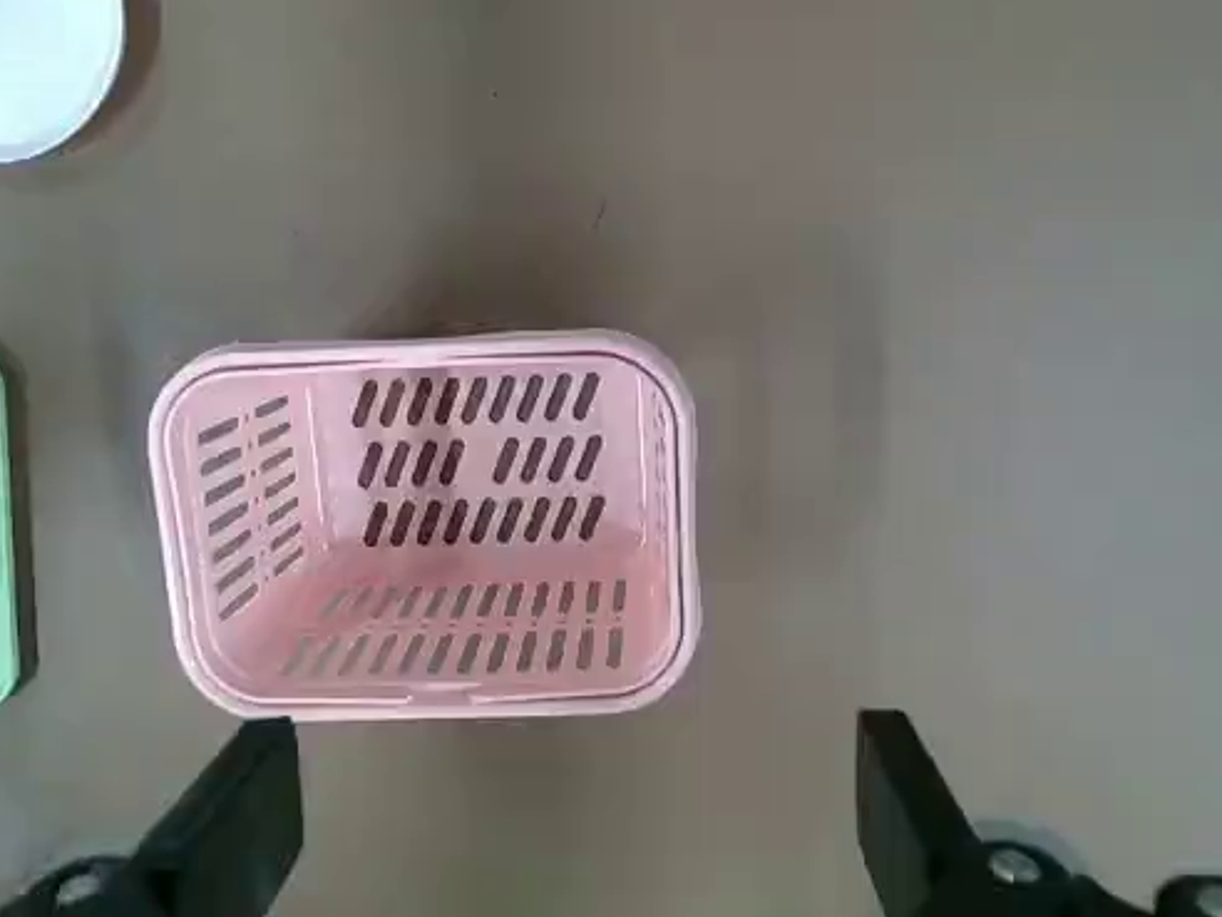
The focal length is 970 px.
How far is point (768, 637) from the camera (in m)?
0.649
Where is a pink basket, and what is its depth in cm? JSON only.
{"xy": [418, 528], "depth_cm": 64.3}
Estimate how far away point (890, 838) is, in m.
0.118
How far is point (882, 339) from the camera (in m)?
0.611
